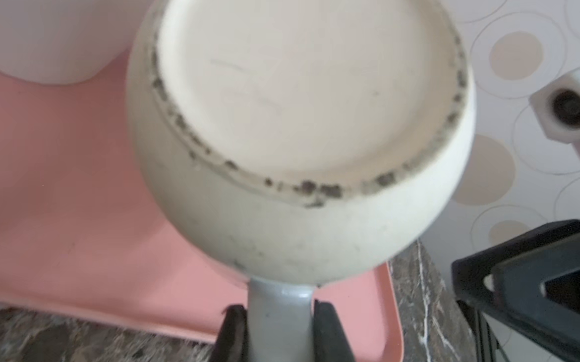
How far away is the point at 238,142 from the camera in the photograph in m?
0.06

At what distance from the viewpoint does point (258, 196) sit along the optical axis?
5.3cm

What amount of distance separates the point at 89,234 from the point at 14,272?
0.03 m

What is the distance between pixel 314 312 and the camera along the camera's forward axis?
92mm

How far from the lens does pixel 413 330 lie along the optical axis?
1.201ft

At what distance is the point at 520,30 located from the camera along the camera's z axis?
16.26 inches

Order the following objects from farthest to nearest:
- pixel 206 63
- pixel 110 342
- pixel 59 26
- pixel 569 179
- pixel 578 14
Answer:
pixel 569 179 → pixel 578 14 → pixel 110 342 → pixel 59 26 → pixel 206 63

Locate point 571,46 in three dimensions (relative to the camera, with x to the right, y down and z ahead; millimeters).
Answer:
(343, -155, 399)

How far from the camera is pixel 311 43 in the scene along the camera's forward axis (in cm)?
6.4

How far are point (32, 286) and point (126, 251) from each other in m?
0.04

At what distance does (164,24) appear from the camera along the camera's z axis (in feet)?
0.19

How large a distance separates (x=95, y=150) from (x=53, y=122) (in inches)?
0.86

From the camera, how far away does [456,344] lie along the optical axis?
0.44 m

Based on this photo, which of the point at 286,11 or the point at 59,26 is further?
the point at 59,26

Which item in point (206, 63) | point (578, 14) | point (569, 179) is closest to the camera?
point (206, 63)

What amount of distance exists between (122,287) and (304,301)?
0.349 ft

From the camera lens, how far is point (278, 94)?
61 millimetres

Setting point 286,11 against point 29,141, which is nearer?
point 286,11

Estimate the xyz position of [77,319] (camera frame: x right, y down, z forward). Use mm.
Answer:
(-86, 51, 138)

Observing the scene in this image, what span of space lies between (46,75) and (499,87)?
1.651 ft

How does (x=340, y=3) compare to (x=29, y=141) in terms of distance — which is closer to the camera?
(x=340, y=3)

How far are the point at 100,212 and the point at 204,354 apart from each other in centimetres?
8.4

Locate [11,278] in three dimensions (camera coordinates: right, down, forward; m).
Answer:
(-0.101, 0.032, 0.122)
